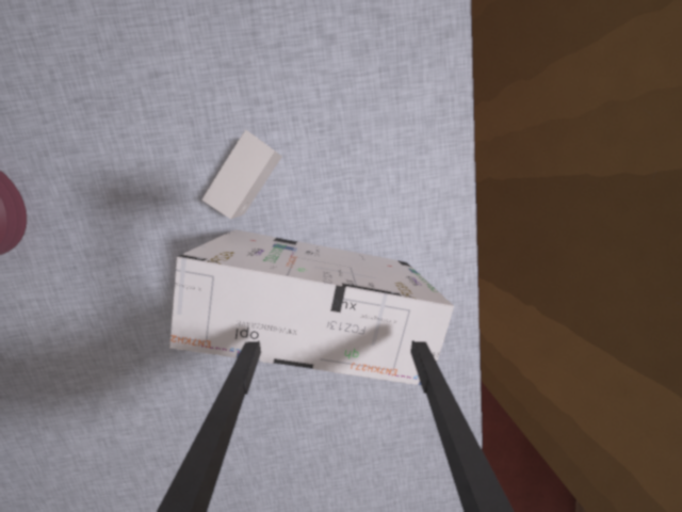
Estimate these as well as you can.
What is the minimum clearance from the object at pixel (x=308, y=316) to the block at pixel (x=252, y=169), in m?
0.015 m.
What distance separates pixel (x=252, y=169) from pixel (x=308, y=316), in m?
0.122 m.
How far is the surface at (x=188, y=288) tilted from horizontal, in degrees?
0°.
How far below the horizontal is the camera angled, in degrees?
76°.
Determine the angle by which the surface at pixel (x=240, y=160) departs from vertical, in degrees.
90°.
